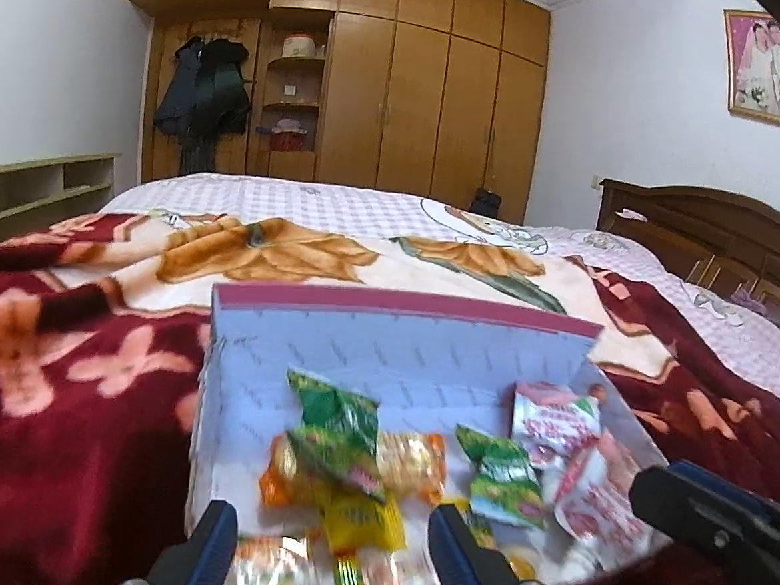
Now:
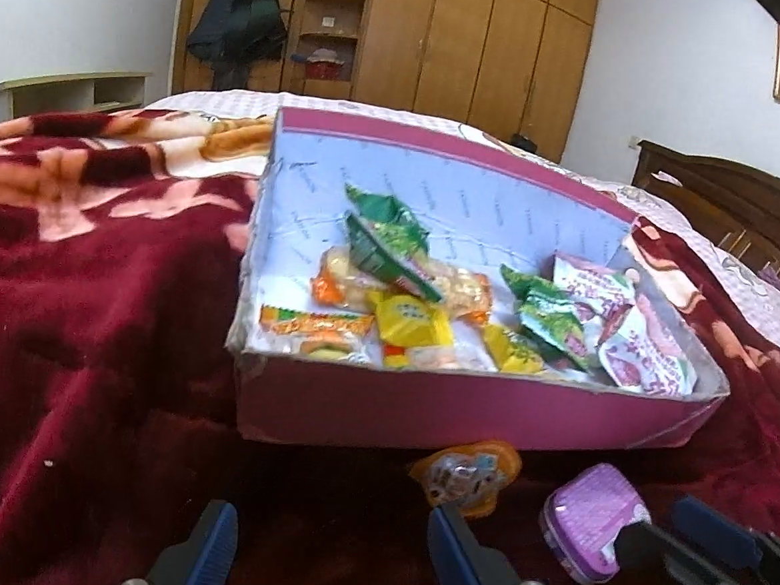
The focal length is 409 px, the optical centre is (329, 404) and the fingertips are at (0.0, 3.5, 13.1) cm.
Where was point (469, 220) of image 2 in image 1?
[425, 368]
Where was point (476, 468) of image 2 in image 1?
out of view
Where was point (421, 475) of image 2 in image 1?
out of view
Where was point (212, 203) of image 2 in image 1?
[163, 369]
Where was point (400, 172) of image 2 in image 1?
[347, 337]
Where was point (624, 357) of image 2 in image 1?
[582, 511]
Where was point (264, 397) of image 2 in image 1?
out of view
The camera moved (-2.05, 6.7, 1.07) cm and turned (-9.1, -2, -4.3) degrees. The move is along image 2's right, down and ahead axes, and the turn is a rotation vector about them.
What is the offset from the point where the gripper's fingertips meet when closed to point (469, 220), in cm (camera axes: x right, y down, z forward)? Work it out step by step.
Match in image 1: (425, 368)
Lens distortion: too large to triangulate
Estimated depth ≈ 25.3 cm
Right of the camera ≈ 9.8 cm
Down from the camera ≈ -12.9 cm
From the fingertips = (right, down, depth) - fingertips = (9.8, -12.9, 25.3) - (0.0, 3.5, 13.1) = (9.8, -16.4, 12.2) cm
Between the fingers? no
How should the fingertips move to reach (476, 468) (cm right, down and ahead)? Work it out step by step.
Match in image 1: out of view, so can't triangulate
Estimated depth ≈ 15.2 cm
Right of the camera ≈ 5.8 cm
Down from the camera ≈ 2.5 cm
From the fingertips = (right, down, depth) - fingertips = (5.8, 2.5, 15.2) - (0.0, 3.5, 13.1) = (5.8, -1.0, 2.1) cm
Between the fingers? no
